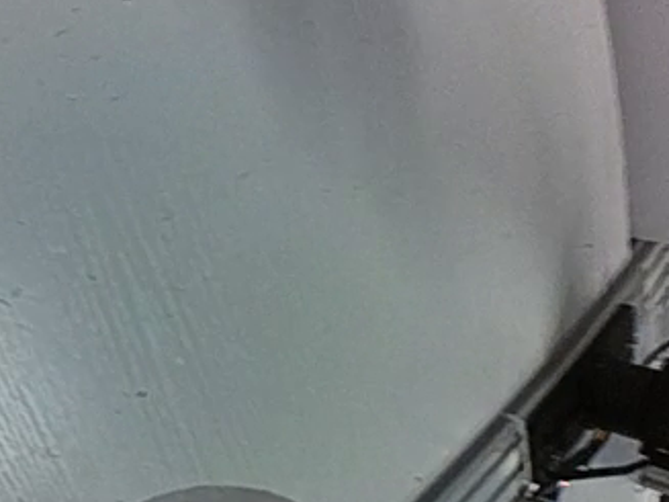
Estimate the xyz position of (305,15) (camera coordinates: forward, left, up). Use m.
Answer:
(0.324, 0.012, 0.113)

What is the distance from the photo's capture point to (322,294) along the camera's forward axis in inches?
13.96

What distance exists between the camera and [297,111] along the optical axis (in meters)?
0.33

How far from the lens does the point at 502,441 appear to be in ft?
1.64

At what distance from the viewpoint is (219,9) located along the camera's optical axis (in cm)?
28.9

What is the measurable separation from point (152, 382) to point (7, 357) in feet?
0.22

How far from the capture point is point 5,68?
22.6 cm

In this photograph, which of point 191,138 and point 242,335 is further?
point 242,335

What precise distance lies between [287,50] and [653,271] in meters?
0.50

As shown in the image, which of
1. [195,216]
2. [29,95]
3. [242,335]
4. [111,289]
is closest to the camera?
[29,95]

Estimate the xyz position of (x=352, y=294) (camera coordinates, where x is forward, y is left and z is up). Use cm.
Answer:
(37.2, -1.0, -2.3)

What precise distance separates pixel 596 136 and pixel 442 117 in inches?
9.13

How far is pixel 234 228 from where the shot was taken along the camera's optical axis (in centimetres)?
30.9

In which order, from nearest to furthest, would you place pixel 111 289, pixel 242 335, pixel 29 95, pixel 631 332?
pixel 29 95, pixel 111 289, pixel 242 335, pixel 631 332

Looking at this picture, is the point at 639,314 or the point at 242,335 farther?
the point at 639,314

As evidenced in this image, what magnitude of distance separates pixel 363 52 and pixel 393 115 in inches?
1.60

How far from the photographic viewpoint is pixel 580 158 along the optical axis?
0.55 metres

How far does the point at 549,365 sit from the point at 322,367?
0.27 m

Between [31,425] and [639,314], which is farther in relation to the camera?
[639,314]

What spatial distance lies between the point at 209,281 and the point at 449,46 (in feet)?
0.70

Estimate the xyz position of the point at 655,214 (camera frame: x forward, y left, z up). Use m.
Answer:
(0.657, -0.326, 0.038)

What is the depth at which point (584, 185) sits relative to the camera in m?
0.56

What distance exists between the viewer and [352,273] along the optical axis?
0.37 metres
